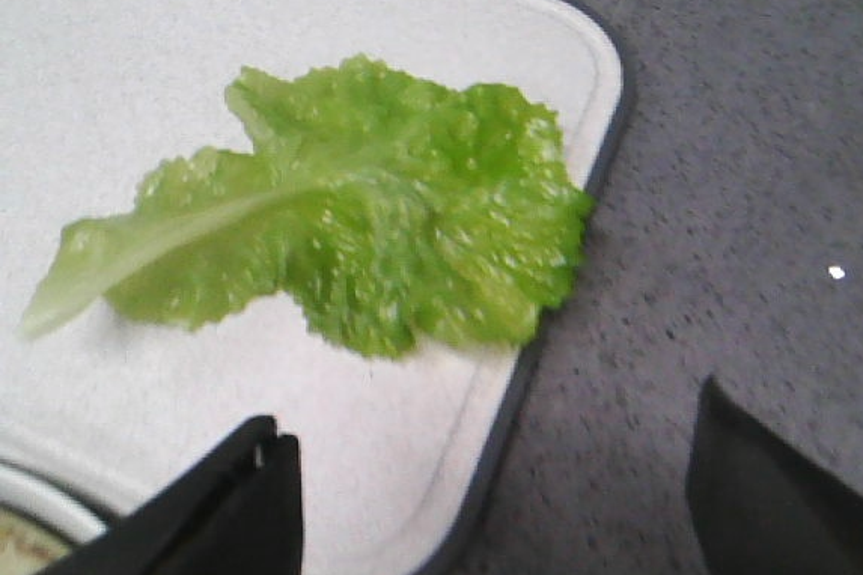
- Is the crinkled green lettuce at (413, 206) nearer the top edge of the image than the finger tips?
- yes
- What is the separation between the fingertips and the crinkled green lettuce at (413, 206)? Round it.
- 5 in
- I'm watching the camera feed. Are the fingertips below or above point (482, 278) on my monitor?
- below
